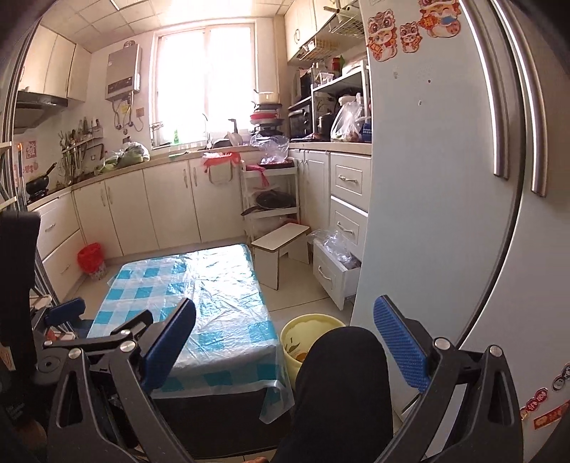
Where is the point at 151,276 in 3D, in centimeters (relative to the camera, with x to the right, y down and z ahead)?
(-45.1, 12.6, 63.4)

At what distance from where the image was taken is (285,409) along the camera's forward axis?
35.8 centimetres

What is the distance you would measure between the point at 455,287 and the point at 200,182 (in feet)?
5.224

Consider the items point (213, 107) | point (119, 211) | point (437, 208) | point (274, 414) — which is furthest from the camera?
point (213, 107)

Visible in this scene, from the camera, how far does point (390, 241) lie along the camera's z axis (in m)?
0.500

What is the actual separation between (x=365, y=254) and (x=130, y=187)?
1645 mm

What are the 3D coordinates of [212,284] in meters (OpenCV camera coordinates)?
(-0.209, 0.131, 0.598)

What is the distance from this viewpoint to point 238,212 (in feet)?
5.467

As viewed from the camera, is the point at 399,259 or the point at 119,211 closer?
the point at 399,259

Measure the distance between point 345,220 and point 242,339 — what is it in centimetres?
72.7

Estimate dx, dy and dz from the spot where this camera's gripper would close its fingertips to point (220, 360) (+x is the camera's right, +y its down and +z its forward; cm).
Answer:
(-12.4, 19.5, 22.7)

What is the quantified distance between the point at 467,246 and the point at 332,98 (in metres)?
1.556

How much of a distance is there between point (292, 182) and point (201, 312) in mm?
1245

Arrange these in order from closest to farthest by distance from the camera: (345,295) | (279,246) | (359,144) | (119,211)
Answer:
1. (359,144)
2. (345,295)
3. (279,246)
4. (119,211)

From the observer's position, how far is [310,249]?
1.448m

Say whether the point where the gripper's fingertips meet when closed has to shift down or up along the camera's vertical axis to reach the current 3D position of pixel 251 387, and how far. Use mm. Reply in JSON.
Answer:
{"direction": "down", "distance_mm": 257}

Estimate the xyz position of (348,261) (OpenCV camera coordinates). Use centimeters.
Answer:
(27.5, 10.0, 92.1)

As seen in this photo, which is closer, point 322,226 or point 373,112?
point 373,112

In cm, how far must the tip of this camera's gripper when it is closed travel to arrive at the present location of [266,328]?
34.3

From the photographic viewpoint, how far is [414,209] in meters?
0.406

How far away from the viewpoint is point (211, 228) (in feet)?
5.442

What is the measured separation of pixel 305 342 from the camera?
0.733 metres

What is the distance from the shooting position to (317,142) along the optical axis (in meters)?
1.072

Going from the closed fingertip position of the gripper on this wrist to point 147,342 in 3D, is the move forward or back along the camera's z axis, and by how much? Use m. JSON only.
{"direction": "back", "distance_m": 0.058}

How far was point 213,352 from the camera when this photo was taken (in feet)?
1.225

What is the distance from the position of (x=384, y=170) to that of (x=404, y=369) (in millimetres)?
491
